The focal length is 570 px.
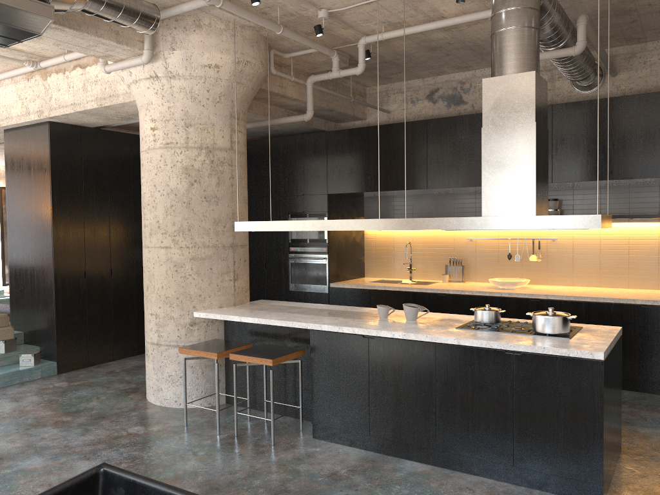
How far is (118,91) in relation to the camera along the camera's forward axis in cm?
583

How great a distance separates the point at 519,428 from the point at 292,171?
5.18 metres

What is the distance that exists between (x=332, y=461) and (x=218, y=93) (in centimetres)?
349

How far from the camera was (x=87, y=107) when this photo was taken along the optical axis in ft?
20.0

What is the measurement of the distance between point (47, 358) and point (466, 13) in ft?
20.2

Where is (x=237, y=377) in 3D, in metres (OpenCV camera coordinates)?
(-0.90, 1.26, 5.55)

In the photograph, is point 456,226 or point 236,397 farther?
point 236,397

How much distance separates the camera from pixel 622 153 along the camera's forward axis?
5826 mm

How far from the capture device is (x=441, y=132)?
22.5 feet

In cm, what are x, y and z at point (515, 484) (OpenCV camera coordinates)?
(124, 158, 381)

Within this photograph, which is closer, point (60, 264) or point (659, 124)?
point (659, 124)

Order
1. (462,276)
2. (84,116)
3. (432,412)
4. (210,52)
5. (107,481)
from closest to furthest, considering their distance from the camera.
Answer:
(107,481)
(432,412)
(210,52)
(84,116)
(462,276)

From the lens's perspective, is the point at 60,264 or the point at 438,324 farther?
the point at 60,264

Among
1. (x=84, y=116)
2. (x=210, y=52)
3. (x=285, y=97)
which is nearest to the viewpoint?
(x=210, y=52)

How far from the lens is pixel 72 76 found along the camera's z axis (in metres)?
6.23

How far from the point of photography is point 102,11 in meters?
4.14

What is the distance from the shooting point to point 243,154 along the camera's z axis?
584 cm

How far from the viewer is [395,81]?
8204mm

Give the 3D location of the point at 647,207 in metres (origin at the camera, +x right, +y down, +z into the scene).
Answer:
(3.67, -0.46, 6.61)

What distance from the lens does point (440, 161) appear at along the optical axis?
6.88 meters

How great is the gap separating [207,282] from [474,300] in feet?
10.3

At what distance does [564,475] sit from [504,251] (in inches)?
166

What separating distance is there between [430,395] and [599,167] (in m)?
3.36
